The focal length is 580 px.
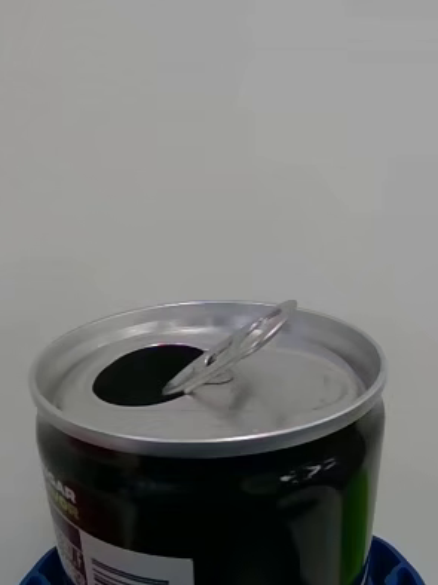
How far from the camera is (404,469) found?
21.3 centimetres

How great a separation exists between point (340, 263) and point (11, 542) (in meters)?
0.14

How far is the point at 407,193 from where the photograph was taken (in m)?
0.18

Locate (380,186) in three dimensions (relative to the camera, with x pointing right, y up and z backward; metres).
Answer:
(0.050, 0.032, -0.182)

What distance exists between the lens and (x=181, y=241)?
177 millimetres

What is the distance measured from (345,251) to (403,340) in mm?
39

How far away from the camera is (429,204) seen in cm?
18.5

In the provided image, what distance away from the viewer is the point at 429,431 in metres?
0.21

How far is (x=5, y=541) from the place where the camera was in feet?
0.61

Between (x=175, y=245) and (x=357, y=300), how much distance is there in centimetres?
6.1

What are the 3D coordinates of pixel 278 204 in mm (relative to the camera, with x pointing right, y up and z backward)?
(18, 26, -178)

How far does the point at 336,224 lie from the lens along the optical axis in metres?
0.18

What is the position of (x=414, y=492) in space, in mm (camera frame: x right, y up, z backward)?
(75, -77, -217)

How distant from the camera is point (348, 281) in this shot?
0.19 meters

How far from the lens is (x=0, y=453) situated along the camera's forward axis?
0.584 feet

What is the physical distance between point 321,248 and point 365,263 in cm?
1.6
